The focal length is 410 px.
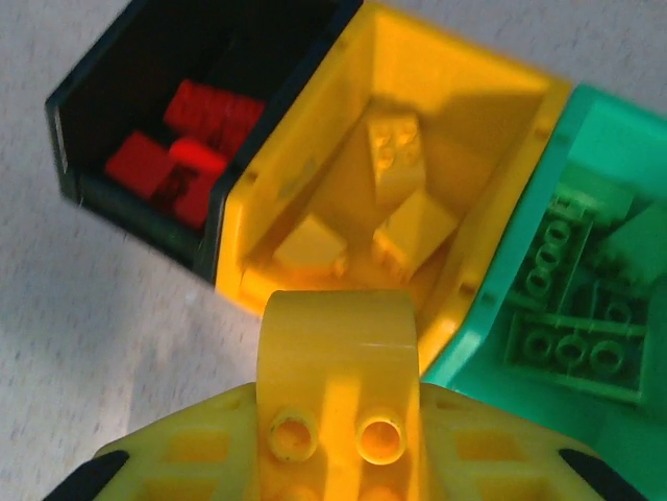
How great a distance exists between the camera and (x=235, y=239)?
0.206 m

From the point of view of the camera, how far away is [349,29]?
0.219 meters

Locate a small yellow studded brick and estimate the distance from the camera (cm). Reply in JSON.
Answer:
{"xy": [334, 350], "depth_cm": 7.6}

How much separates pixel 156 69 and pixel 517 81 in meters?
0.216

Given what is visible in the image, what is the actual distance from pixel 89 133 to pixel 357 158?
0.167 meters

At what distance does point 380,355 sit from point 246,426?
27 millimetres

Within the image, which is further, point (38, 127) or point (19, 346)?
point (38, 127)

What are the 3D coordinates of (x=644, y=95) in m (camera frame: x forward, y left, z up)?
(0.288, -0.221, 0.113)

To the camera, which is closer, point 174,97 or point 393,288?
point 393,288

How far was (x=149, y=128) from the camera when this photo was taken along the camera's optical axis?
11.00 inches

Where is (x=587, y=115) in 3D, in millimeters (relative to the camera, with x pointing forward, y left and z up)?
(198, -124, 68)

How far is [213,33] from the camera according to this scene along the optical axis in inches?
11.13

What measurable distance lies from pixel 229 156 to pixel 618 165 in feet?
0.732

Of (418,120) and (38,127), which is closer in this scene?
(418,120)

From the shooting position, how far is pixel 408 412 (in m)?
0.074

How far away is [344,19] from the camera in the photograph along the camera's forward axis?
0.222 m

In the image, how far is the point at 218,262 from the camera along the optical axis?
0.724 ft

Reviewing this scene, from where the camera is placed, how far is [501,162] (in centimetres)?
25.0
